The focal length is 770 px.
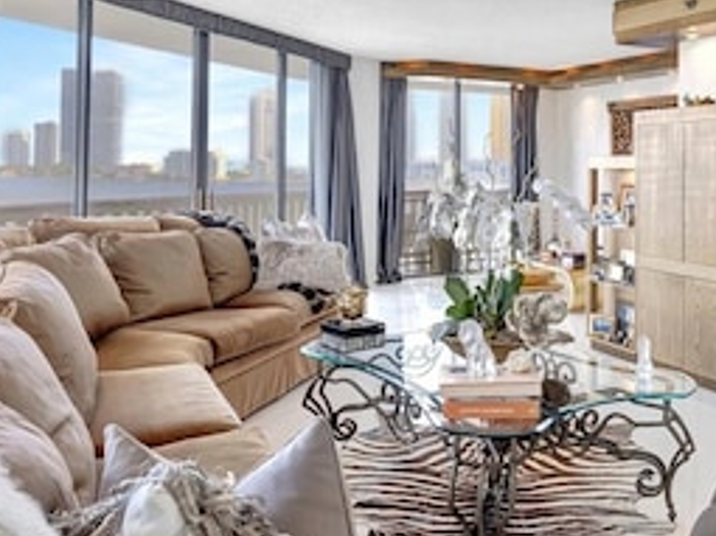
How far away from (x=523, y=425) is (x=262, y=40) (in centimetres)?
524

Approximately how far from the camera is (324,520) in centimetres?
135

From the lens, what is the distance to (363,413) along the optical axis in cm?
430

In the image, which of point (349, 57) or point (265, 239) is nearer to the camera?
point (265, 239)

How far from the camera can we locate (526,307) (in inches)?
112

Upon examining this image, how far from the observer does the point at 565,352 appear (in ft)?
10.8

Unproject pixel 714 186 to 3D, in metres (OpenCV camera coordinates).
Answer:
(2.06, -0.46, 4.09)

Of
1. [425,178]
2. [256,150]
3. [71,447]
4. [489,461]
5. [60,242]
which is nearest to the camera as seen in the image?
[71,447]

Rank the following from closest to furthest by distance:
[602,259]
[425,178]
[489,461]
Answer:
[489,461] < [602,259] < [425,178]

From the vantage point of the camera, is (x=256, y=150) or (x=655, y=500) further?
(x=256, y=150)

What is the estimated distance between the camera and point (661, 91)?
283 inches

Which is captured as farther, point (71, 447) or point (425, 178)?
point (425, 178)

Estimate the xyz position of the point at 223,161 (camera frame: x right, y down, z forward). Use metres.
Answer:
(-1.07, -0.94, 6.85)

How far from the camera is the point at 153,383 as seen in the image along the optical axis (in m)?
3.03

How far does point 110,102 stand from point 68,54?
458 mm

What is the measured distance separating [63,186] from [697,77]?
4245 millimetres

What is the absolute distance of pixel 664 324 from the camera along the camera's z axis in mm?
4558

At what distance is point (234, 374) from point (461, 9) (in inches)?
117

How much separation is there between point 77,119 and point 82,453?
385 cm

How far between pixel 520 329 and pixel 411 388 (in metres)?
0.46

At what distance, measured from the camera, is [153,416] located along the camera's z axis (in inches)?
107

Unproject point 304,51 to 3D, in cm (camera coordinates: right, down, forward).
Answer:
(-45, -205, 731)

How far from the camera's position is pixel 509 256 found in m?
3.26
